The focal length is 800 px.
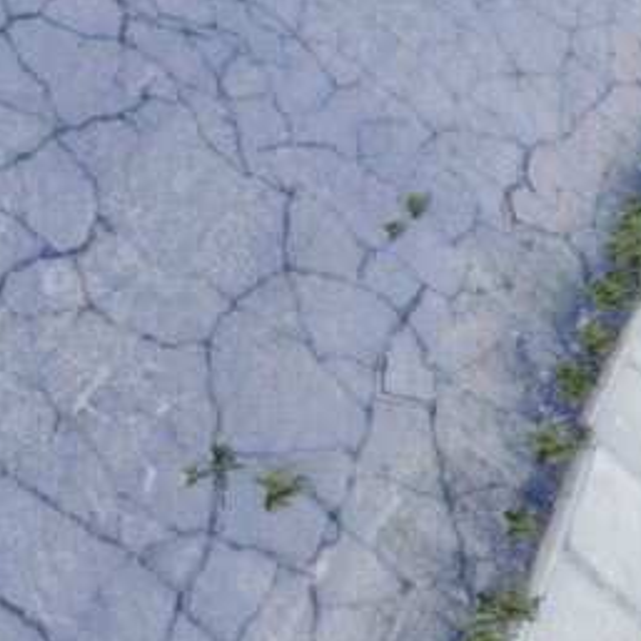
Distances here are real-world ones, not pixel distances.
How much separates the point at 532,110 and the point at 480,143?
94 centimetres

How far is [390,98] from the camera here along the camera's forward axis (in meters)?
7.79

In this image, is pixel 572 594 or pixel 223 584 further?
pixel 572 594

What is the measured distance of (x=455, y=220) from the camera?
774 cm

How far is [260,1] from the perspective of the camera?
7333 millimetres

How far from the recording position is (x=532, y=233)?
8179 millimetres

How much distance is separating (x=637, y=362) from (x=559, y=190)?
5.64ft

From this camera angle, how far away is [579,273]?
8325 mm

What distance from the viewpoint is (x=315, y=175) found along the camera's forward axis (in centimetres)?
708

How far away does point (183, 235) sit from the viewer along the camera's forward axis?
6265mm

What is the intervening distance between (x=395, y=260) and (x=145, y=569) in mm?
3288

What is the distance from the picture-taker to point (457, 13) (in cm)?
864

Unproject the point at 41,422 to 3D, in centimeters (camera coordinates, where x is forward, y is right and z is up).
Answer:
(536, -189, -67)

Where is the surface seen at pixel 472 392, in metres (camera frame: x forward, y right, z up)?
(7.27, 1.17, -0.51)

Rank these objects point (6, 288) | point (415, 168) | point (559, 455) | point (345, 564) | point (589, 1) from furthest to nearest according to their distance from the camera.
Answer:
point (589, 1)
point (415, 168)
point (559, 455)
point (345, 564)
point (6, 288)

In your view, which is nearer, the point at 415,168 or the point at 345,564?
the point at 345,564

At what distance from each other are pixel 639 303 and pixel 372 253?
2.88 metres

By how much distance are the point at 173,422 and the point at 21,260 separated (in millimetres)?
1591

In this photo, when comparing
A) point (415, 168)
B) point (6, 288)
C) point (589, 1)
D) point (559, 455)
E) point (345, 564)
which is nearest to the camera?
point (6, 288)

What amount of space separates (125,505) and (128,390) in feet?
2.46

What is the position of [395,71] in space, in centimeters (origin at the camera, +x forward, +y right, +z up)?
(793, 73, 251)

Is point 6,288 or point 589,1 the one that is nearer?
point 6,288

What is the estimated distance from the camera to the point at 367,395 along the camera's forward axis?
22.1 feet
